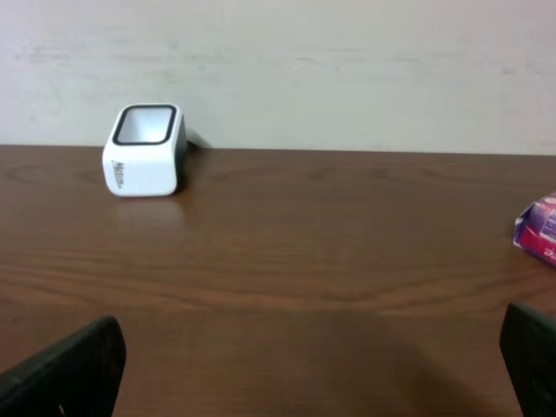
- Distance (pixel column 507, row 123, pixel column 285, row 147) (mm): 350
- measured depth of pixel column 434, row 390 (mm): 253
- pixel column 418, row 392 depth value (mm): 253
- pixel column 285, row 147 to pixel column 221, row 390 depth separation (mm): 352
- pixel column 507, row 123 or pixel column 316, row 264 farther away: pixel column 507, row 123
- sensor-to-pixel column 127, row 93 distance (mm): 591
